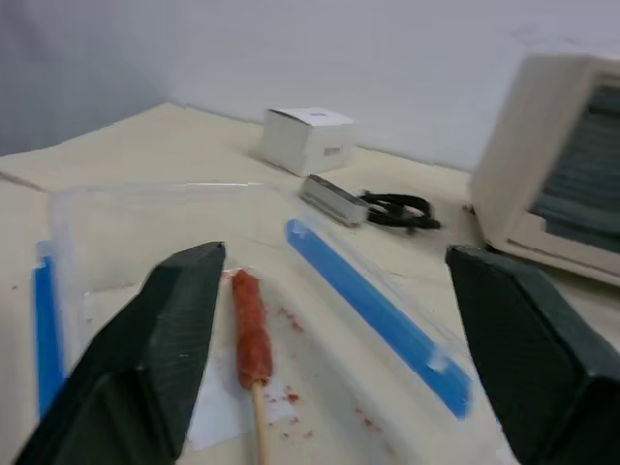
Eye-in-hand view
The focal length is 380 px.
**Question:** What's the z-distance of the wooden skewer at 258,426 from the camera? Tell me briefly.
**Answer:** The wooden skewer at 258,426 sits about 16.4 centimetres away.

**Question:** I'd like to know the distance between the red-brown sausage at 250,325 and the point at 562,445. Tell me briefly.
**Answer:** Straight line: 16.4 centimetres.

**Question:** The wooden skewer at 258,426 is how far from the point at 316,316? Tell me briefly.
**Answer:** About 8.5 centimetres, straight-line.

**Question:** Which object has the greater depth, the red-brown sausage at 250,325 or the point at 336,130? Tell me briefly.
**Answer:** Farther: the point at 336,130

**Question:** What distance is there between the point at 336,130 and the point at 325,372? Tell me briefly.
**Answer:** The distance is about 37.2 centimetres.

**Question:** Tell me by how much the point at 434,204 is farther from the camera than the point at 480,361. Tell me briefly.
**Answer:** 39.2 centimetres farther.

**Question:** How far from the camera would you say the point at 325,372 is? Tell me briefly.
**Answer:** Approximately 20.3 centimetres.

**Question:** What depth does the camera see the point at 479,257 at? Tell me briefly.
**Answer:** It's roughly 8.7 centimetres from the lens.

